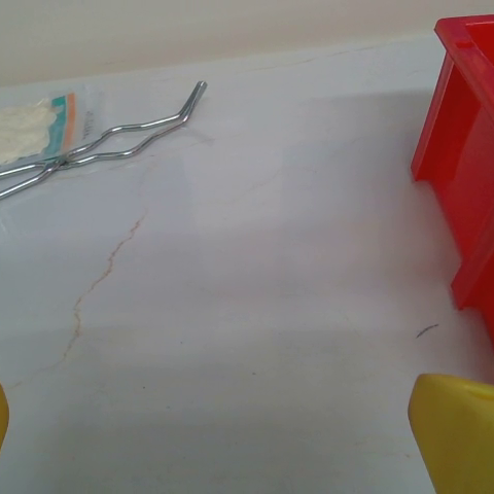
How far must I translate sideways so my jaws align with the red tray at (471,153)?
right 4.9 inches
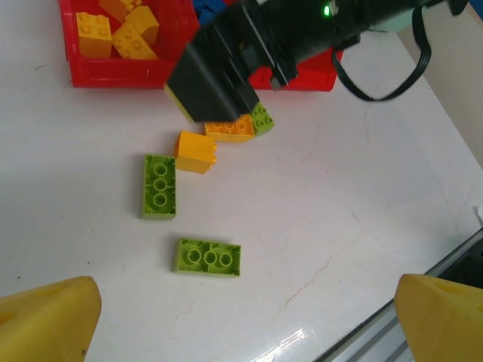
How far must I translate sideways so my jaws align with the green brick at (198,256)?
left 1.7 inches
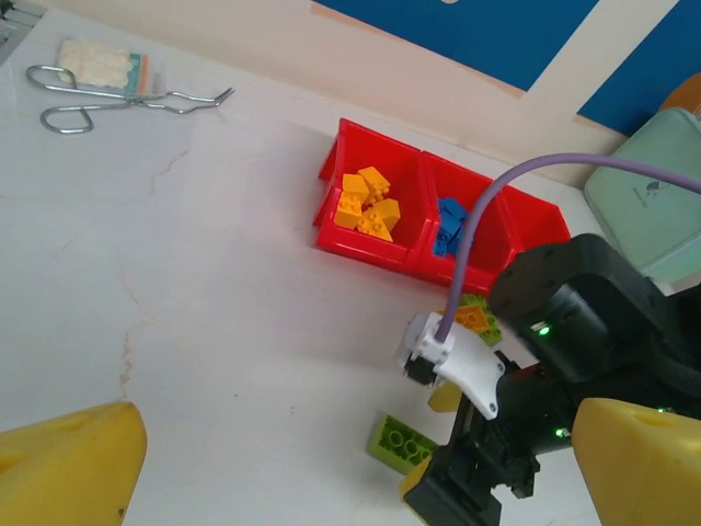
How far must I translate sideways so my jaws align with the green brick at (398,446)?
right 1.5 inches
